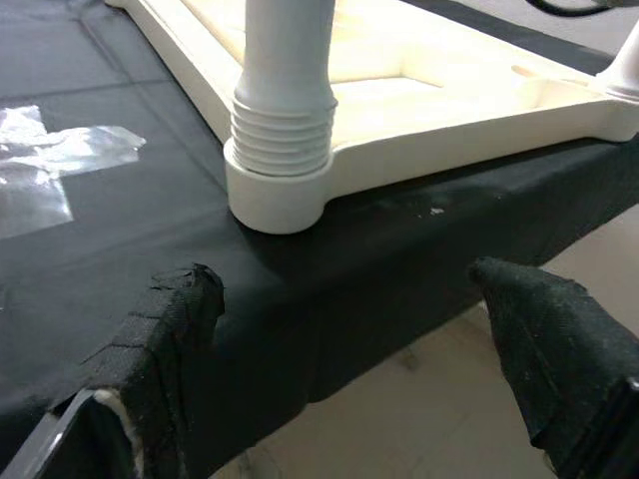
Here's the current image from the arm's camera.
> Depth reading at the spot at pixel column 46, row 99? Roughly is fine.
0.30m
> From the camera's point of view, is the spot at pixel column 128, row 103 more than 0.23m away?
yes
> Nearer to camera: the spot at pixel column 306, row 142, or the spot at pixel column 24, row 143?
the spot at pixel column 306, row 142
